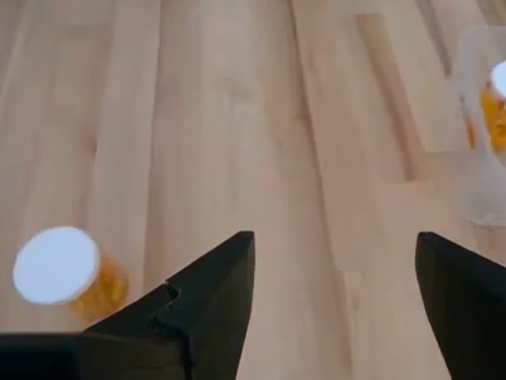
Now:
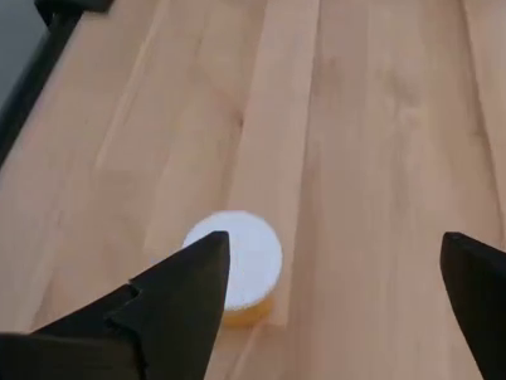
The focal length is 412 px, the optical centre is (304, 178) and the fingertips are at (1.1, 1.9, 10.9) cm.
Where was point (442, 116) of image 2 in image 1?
[270, 105]
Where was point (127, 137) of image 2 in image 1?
out of view
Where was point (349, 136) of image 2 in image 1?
[189, 139]
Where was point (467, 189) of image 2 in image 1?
[292, 165]
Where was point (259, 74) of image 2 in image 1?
[109, 100]
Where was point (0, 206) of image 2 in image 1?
out of view
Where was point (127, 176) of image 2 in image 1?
out of view
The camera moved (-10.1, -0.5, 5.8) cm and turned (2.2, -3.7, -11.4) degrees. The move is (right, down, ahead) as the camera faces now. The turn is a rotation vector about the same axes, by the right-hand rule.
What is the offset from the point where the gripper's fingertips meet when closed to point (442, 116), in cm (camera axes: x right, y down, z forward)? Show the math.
In image 1: (270, 105)
Lens distortion: small
Corrected for the turn = (270, 105) rotated by (-2.2, 3.7, 11.4) degrees = (310, 119)
Disparity in x = 310 − 442 = -132 px
Pixels from centre = 310 − 304 = 6 px
Depth = (focal length × move right − pixels from centre × move ahead) / disparity = (412 × (-10.1) − 6 × 5.8) / (-132) = (-4161.2 − 34.8) / (-132) = -4196 / (-132) = 31.8 cm
Right of the camera = (x − centre x) × depth / focal length = (442 − 304) × 31.8 / 412 = 10.7 cm
Down from the camera = (y − centre y) × depth / focal length = (116 − 178) × 31.8 / 412 = -4.8 cm
From the fingertips = (right, down, depth) − fingertips = (10.7, -4.8, 31.8) − (1.1, 1.9, 10.9) = (9.6, -6.7, 20.9) cm
Would the fingertips close on that exact spot? no
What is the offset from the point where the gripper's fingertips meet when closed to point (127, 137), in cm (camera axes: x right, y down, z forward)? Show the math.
In image 1: out of view, so can't triangulate
Depth by eye ≈ 28.4 cm
Right of the camera = (x − centre x) × depth / focal length = (127 − 304) × 28.4 / 412 = -12.2 cm
Down from the camera = (y − centre y) × depth / focal length = (137 − 178) × 28.4 / 412 = -2.8 cm
From the fingertips = (right, down, depth) − fingertips = (-12.2, -2.8, 28.4) − (1.1, 1.9, 10.9) = (-13.3, -4.7, 17.5) cm
Would the fingertips close on that exact spot? no
